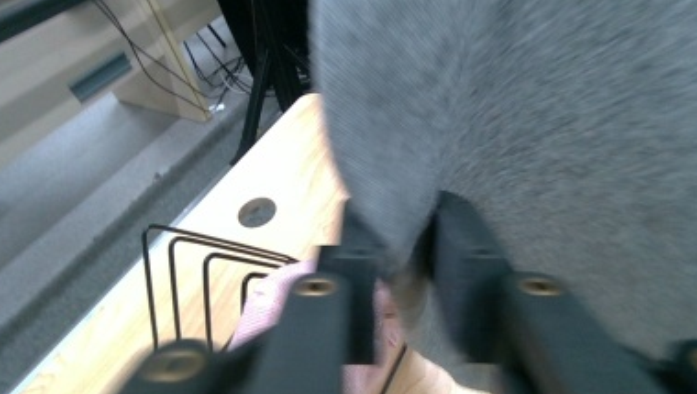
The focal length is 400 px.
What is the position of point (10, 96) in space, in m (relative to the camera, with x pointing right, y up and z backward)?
(-0.904, 0.270, -1.093)

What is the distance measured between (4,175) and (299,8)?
1339 millimetres

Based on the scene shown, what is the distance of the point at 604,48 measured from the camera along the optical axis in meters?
0.090

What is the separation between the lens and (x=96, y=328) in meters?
0.425

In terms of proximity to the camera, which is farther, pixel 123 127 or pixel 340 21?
pixel 123 127

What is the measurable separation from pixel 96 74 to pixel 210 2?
530 millimetres

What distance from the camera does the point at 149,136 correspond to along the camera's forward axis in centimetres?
166.0

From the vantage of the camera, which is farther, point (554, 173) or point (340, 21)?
point (554, 173)

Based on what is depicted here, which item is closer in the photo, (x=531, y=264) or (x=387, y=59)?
(x=387, y=59)

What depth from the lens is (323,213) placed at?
19.17 inches

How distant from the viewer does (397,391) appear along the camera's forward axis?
34.0 centimetres

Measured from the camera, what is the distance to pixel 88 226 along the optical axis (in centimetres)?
136.6

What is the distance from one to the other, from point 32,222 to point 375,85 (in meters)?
1.732

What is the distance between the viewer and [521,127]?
0.099m

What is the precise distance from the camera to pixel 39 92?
3.764 ft

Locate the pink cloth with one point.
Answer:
(270, 299)

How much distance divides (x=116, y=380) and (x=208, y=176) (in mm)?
1135

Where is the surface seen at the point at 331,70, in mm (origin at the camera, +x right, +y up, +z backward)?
(-3, 25, -80)
